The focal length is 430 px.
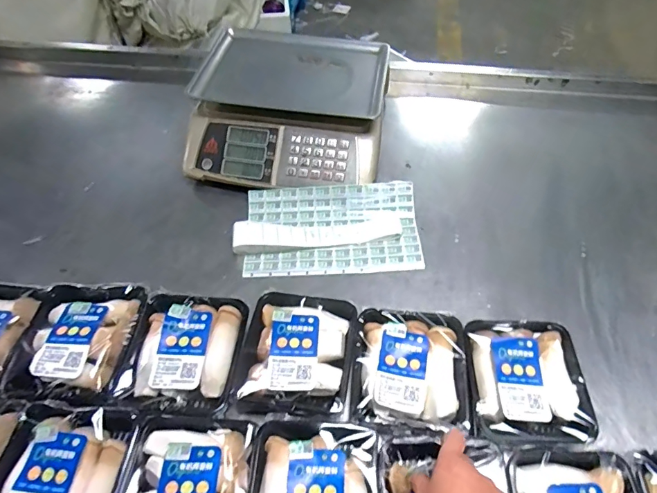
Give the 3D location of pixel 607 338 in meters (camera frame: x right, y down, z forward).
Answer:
(0.396, 0.131, 0.582)

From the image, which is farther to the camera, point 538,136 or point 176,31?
point 176,31

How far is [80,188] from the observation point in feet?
2.57

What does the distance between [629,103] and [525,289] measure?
1.859ft

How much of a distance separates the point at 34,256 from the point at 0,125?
586 millimetres

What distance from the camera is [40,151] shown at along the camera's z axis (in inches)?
32.73

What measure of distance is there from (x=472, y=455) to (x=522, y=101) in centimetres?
76.0

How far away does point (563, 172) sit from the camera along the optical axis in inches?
30.28

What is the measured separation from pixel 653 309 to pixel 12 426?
846 millimetres

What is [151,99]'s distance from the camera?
958 mm

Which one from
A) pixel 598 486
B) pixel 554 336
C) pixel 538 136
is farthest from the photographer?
pixel 538 136

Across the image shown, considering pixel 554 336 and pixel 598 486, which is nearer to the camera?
pixel 598 486

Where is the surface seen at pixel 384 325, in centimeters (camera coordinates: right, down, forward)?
(7.4, 10.3, 55.8)

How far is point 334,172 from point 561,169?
1.400ft

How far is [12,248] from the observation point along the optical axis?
2.289 ft

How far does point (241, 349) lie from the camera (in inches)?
21.55

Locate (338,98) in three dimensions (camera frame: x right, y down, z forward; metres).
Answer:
(0.021, -0.275, 0.794)

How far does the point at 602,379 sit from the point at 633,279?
7.31 inches

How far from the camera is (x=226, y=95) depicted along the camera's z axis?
2.593ft

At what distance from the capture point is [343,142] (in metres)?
0.74

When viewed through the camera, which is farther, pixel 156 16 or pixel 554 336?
pixel 156 16

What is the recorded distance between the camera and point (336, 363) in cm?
54.4

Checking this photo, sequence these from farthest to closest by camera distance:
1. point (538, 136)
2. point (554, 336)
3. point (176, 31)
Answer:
point (176, 31) → point (538, 136) → point (554, 336)
